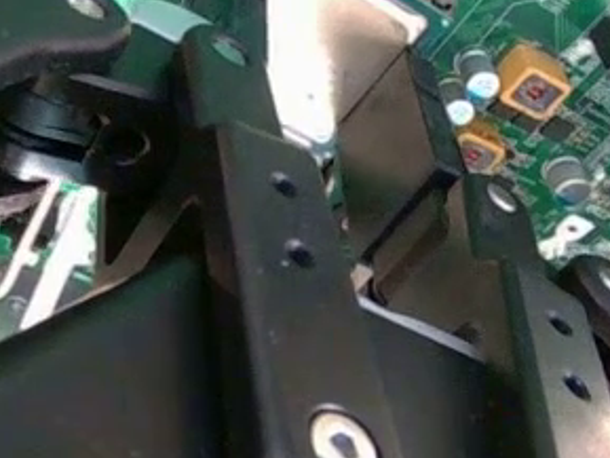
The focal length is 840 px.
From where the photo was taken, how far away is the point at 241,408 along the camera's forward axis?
71 millimetres

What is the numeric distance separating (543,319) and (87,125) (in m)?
0.062

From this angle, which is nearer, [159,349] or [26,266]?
[159,349]

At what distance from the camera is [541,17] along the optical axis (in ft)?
0.520

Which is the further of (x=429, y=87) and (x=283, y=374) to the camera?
(x=429, y=87)

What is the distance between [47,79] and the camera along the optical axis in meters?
0.100

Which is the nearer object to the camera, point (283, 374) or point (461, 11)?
point (283, 374)

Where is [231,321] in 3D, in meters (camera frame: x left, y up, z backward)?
(0.007, -0.008, -0.077)

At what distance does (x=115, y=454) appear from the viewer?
0.213 ft

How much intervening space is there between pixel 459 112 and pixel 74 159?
0.269 feet

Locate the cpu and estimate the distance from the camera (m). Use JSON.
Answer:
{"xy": [330, 66], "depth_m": 0.156}

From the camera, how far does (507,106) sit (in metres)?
0.171

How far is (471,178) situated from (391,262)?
0.018m

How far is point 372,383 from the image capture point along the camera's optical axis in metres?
0.077

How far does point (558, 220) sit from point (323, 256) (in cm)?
12.3

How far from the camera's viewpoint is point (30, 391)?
0.065 metres

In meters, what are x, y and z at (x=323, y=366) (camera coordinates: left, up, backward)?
(-0.002, -0.012, -0.075)

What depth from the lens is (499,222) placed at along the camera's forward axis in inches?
4.81
